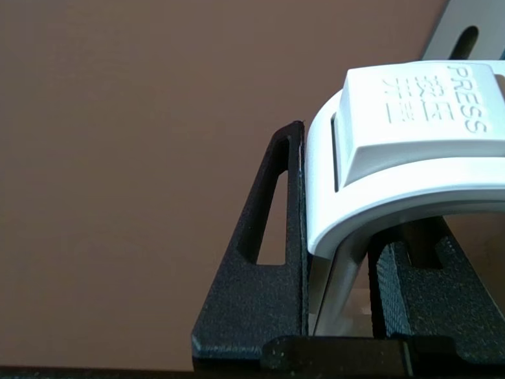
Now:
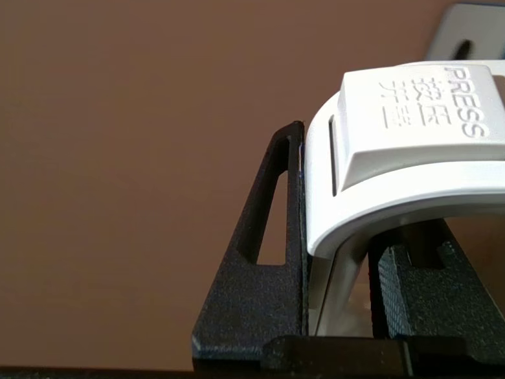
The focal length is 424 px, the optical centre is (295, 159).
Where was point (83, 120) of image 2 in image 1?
[79, 90]
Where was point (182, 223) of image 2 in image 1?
[179, 202]
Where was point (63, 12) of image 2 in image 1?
out of view
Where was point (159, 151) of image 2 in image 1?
[158, 126]
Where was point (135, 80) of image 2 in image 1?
[136, 50]
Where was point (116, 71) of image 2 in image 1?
[116, 39]
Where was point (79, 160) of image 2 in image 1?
[73, 133]
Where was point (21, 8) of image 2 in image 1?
out of view
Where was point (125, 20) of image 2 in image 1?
out of view
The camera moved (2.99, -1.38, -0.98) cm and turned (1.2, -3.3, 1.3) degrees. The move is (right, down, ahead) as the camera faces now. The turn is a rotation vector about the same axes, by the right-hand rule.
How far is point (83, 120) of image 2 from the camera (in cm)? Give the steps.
Same point in image 1: (79, 90)
Lens distortion: small
With the camera's turn undone = (79, 90) rotated by (-1.2, 3.3, -1.3) degrees = (108, 105)
Parallax in x = 108 - 83 = 25 px
Pixels from centre = 108 - 295 = -187 px
Depth = (focal length · move right - pixels from centre · move ahead) / parallax = (424 · 2.99 - (-187) · (-0.98)) / 25 = (1267.76 - 183.26) / 25 = 1084.5 / 25 = 43.4 cm
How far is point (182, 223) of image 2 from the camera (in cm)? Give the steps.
Same point in image 1: (179, 202)
Lens distortion: small
With the camera's turn undone = (179, 202) rotated by (-1.2, 3.3, -1.3) degrees = (206, 213)
Parallax in x = 206 - 182 = 24 px
Pixels from centre = 206 - 295 = -89 px
Depth = (focal length · move right - pixels from centre · move ahead) / parallax = (424 · 2.99 - (-89) · (-0.98)) / 24 = (1267.76 - 87.22) / 24 = 1180.54 / 24 = 49.2 cm
